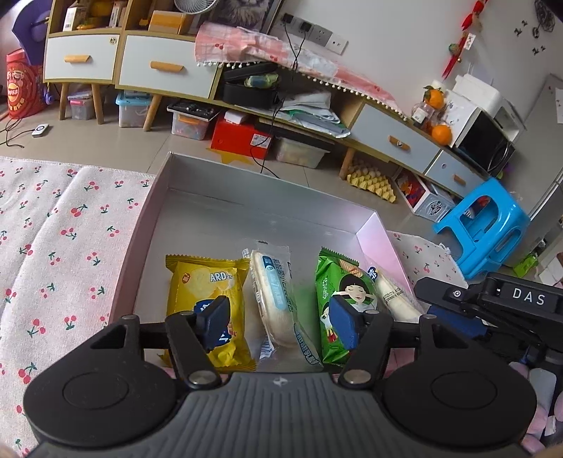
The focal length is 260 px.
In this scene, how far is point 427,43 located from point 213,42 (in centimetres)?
99.6

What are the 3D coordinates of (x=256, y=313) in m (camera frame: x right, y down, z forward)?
(-0.017, 0.055, 0.189)

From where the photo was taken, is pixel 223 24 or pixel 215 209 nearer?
pixel 215 209

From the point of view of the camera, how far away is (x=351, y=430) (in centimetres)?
4.1

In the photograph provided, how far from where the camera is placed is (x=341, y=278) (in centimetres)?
20.6

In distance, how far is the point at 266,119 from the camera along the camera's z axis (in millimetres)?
886

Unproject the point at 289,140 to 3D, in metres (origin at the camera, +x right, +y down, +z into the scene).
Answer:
(0.041, -0.388, 0.983)

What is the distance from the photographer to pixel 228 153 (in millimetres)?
951

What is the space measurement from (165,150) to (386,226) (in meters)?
0.923

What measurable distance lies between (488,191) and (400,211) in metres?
0.490

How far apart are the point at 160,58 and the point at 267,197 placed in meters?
0.779

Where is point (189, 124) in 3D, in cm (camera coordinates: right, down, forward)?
(-34.1, -43.8, 88.8)

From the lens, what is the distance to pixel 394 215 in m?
1.137

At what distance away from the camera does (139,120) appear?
2.808 feet

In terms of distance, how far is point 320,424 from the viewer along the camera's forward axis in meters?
0.044

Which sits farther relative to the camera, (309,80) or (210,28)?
(309,80)

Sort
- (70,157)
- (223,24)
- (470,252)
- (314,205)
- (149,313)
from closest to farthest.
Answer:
(149,313)
(314,205)
(70,157)
(223,24)
(470,252)

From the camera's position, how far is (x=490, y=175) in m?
1.065

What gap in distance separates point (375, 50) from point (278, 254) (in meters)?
1.185

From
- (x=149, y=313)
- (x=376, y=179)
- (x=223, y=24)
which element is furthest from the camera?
(x=376, y=179)

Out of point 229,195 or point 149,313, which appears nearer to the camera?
point 149,313

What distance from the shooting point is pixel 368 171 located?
1246mm

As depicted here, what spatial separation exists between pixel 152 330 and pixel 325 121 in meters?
0.959
